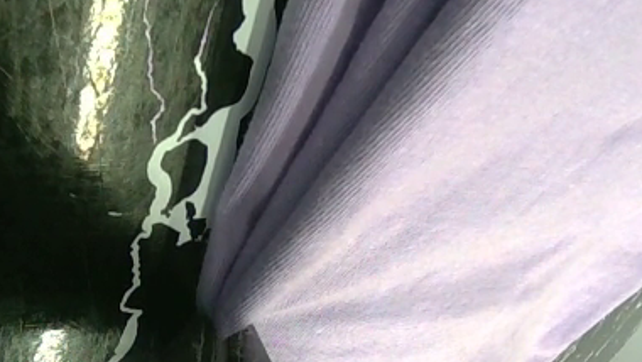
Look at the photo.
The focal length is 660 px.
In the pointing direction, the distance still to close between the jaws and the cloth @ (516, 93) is 0.027 meters.
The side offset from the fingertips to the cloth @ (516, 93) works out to 0.059 meters right.
